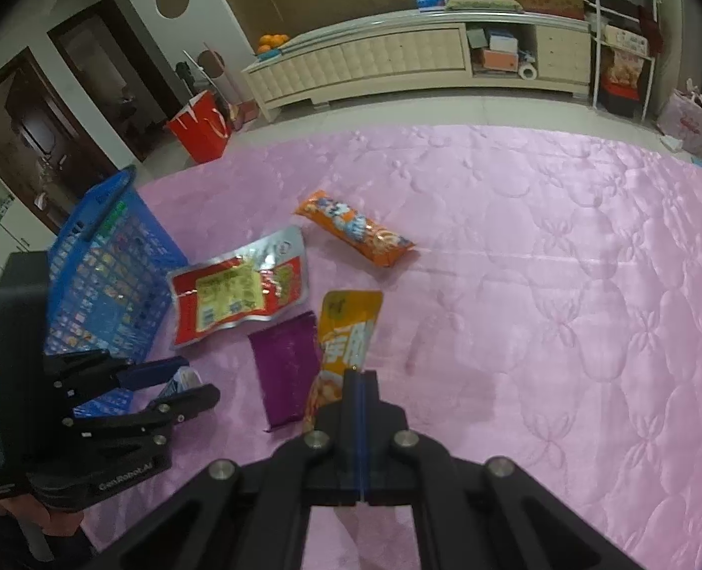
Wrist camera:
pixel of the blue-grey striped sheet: Blue-grey striped sheet not visible
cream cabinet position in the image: (383, 59)
